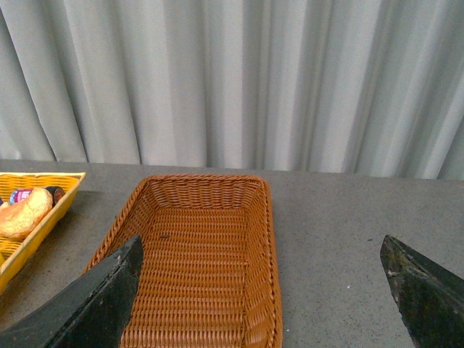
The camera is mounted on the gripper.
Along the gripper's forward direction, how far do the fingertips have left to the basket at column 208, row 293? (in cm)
Approximately 18.7 cm

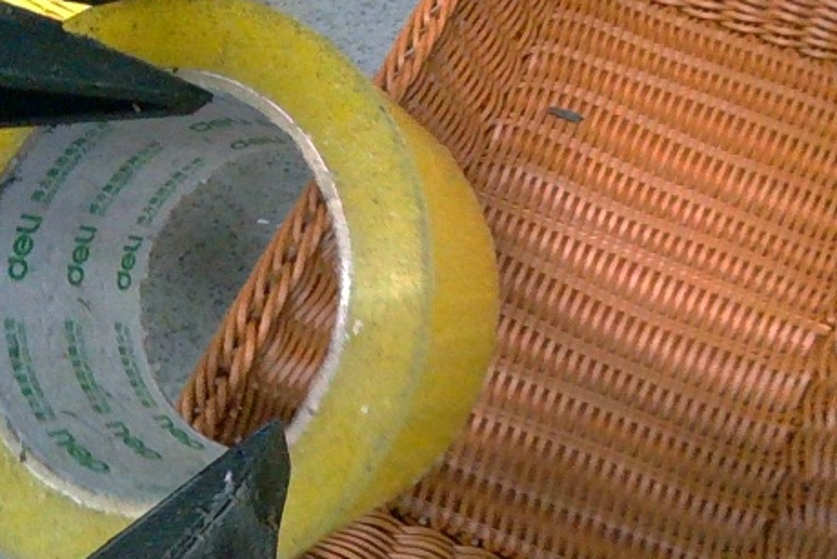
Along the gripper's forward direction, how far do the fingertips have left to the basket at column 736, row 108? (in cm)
Approximately 25.9 cm

